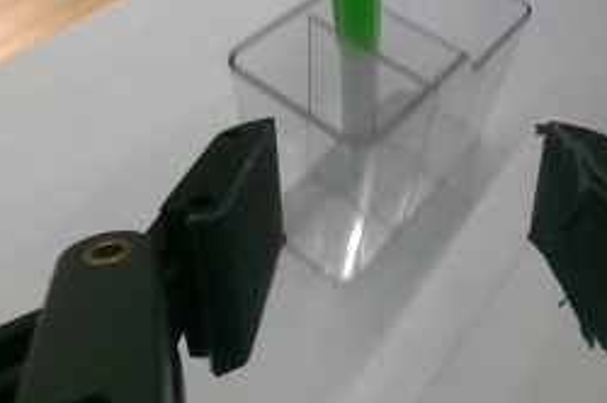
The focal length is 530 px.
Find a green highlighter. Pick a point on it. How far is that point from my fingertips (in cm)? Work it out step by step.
Where the fingertips would meet: at (397, 188), depth ≈ 10.8 cm
Green highlighter: at (365, 15), depth ≈ 19.7 cm
Ahead = object depth - fingertip depth = 19.7 - 10.8 = 8.9 cm
Right of the fingertips ≈ -0.8 cm
Down from the fingertips ≈ -6.9 cm
Total distance = √(ahead² + right² + down²) = √(8.9² + (-0.8)² + (-6.9)²) = 11.3 cm
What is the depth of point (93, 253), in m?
0.077
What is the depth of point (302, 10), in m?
0.194
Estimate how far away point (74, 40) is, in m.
0.318
